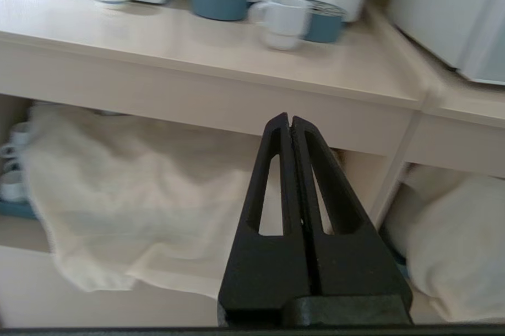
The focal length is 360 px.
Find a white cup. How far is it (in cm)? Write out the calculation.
Position in the image: (10, 183)
Edges: (8, 172), (13, 201)
Span in pixels = √((13 - 8)² + (201 - 172)²) = 29 px
Actual span ≈ 6.8 cm
Distance from the camera = focal length · actual span / span in pixels = 360 · 6.8 / 29 = 84.4 cm
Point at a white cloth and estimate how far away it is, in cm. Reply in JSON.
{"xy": [137, 180], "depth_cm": 76.7}
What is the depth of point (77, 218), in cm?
78.3
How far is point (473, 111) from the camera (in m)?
0.510
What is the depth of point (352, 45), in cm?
67.3
